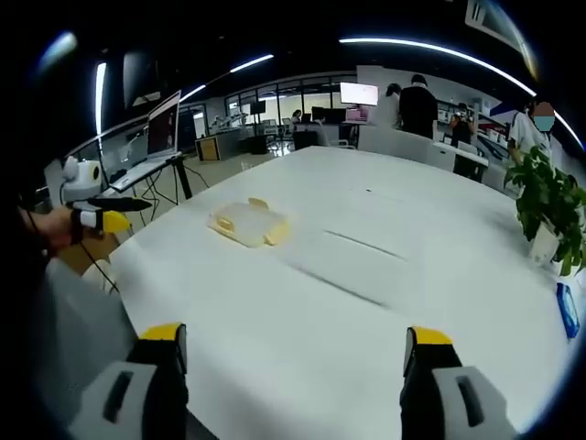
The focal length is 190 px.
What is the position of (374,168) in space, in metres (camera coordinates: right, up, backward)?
(0.334, 0.276, -0.706)

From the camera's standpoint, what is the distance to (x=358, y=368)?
0.158m

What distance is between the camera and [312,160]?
32.34 inches

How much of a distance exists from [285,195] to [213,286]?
323 mm

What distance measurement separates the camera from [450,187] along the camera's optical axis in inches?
21.82

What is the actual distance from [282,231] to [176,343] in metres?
0.302

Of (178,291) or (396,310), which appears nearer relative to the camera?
(396,310)

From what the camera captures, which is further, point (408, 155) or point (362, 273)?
point (408, 155)

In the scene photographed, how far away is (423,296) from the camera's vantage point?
219mm

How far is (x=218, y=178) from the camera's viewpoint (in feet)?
10.644

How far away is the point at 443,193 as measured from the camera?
50.2cm

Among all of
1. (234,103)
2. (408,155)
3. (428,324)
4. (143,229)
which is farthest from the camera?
(234,103)

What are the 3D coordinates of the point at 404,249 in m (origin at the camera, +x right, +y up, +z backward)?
(0.197, -0.025, -0.303)

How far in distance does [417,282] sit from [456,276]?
8.8 centimetres

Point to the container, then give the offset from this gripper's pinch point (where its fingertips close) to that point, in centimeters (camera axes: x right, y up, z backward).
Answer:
[248, 223], offset (-10.3, 8.1, -26.0)

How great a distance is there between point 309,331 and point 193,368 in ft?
0.482

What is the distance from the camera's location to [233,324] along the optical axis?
216mm

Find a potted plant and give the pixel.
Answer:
[548, 206]

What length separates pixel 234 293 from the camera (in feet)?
0.840
